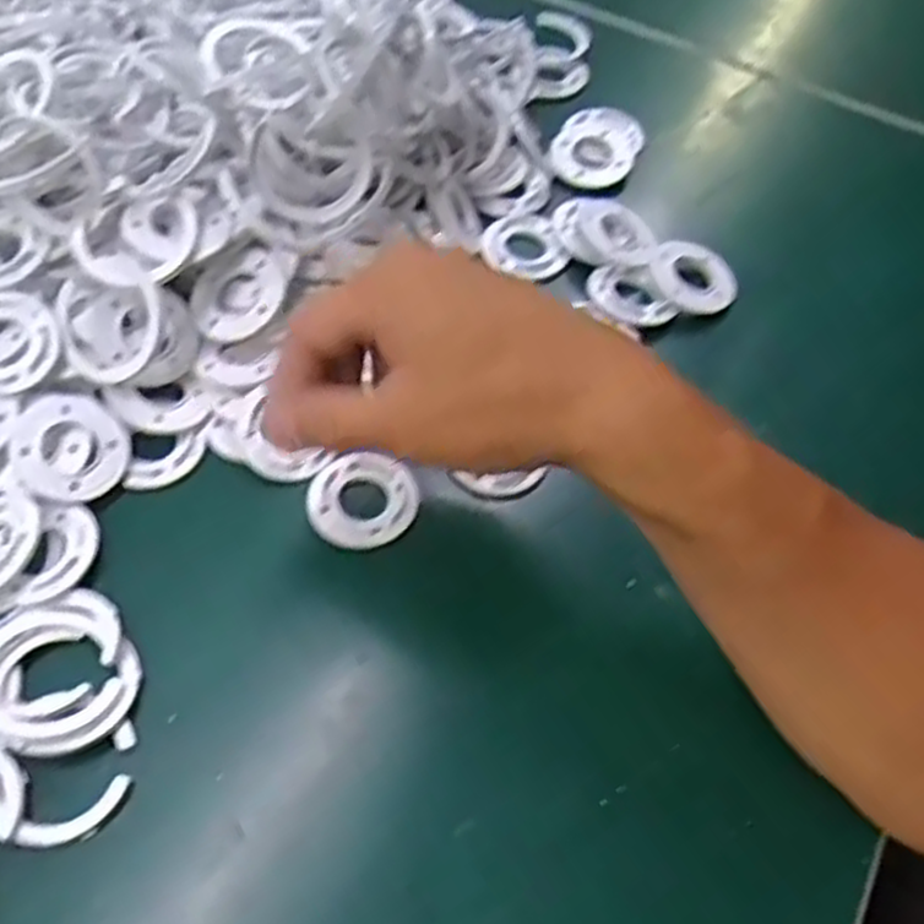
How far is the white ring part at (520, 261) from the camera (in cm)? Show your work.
Opposite edges: (481, 254), (569, 255)
Real size ≈ 4.5 cm
Apparent size = √((569 - 481)² + (255 - 254)²) = 88 px
Focal length ≈ 930 px
Distance = focal length × real size / apparent size = 930 × 4.5 / 88 = 47.6 cm
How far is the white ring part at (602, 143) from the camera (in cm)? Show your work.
Opposite edges: (549, 146), (643, 146)
Real size ≈ 5.2 cm
Apparent size = 643 - 549 = 94 px
Distance = focal length × real size / apparent size = 930 × 5.2 / 94 = 51.4 cm
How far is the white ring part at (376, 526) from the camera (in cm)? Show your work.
Opposite edges: (305, 501), (420, 501)
Real size ≈ 4.7 cm
Apparent size = 420 - 305 = 115 px
Distance = focal length × real size / apparent size = 930 × 4.7 / 115 = 38.0 cm
